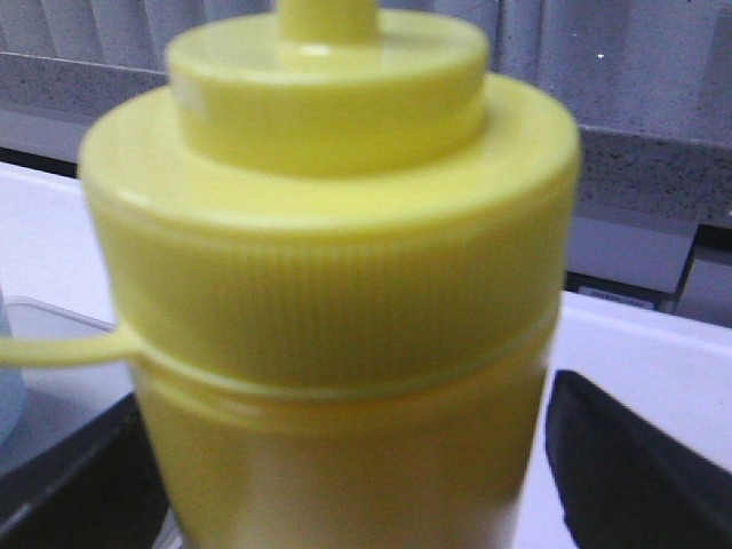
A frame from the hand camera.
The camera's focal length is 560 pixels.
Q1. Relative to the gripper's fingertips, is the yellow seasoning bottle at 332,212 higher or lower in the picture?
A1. higher

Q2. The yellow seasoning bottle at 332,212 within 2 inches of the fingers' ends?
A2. no

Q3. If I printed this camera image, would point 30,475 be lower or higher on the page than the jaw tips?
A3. lower

